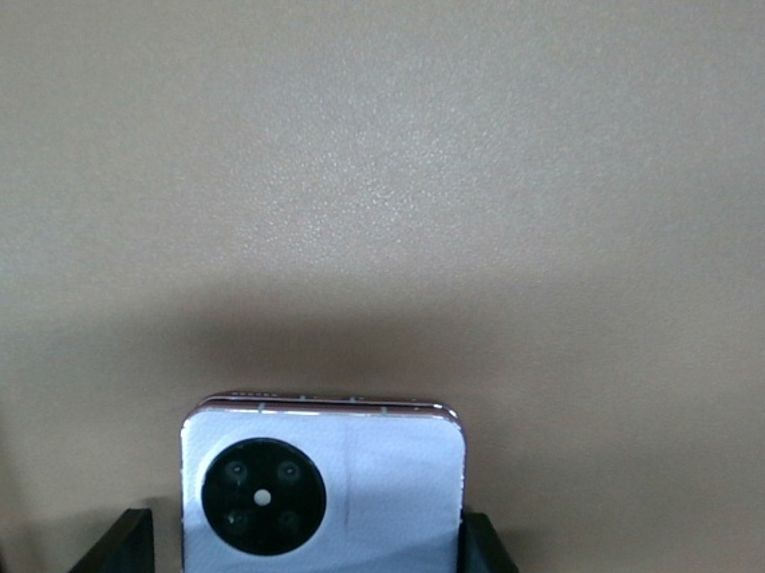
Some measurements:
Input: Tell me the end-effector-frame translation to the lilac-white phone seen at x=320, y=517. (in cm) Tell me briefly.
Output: It needs 0.5 centimetres to the right, 1.6 centimetres up and 2.9 centimetres back.
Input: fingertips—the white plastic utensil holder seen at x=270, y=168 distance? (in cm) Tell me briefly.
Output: There isn't a white plastic utensil holder in this view.
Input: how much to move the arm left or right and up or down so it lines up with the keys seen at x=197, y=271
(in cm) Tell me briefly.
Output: No keys in view, so I can't say.
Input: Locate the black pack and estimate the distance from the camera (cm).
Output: No black pack in view, so I can't say.
